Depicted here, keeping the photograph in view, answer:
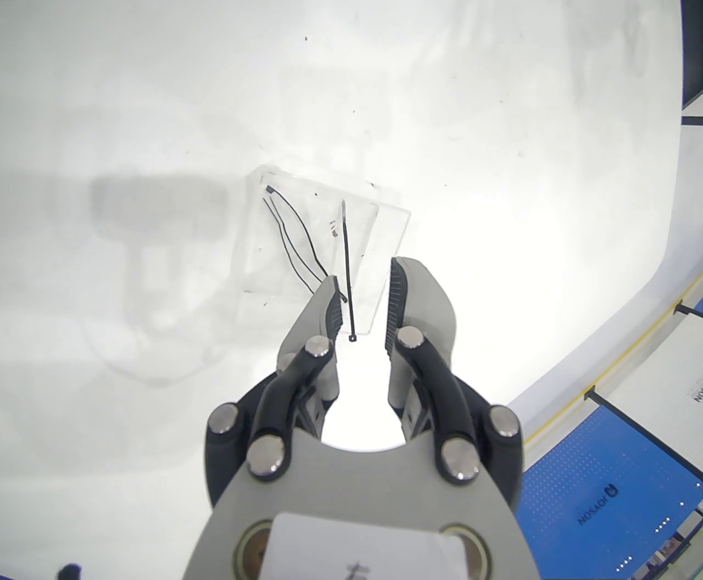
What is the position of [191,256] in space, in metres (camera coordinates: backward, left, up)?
(-0.161, 0.104, 0.015)

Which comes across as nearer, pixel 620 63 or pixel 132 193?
pixel 132 193

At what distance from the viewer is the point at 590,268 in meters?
0.337

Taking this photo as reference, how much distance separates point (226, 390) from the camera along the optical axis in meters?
0.208

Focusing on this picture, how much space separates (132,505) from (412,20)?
0.458 meters

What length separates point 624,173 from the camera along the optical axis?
0.946 feet

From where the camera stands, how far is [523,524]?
6.587 feet

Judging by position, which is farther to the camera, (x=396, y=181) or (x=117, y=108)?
(x=396, y=181)

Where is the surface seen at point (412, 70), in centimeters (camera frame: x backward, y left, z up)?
(-16.4, -3.7, 13.8)

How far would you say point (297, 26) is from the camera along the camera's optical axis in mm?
134

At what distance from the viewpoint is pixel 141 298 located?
0.160m

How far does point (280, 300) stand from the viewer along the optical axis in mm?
195

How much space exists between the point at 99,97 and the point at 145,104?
0.072ft

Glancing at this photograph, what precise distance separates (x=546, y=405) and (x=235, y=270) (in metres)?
2.904

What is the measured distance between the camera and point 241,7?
122 millimetres

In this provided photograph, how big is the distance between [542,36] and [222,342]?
34.4 centimetres

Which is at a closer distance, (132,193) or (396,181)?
(132,193)
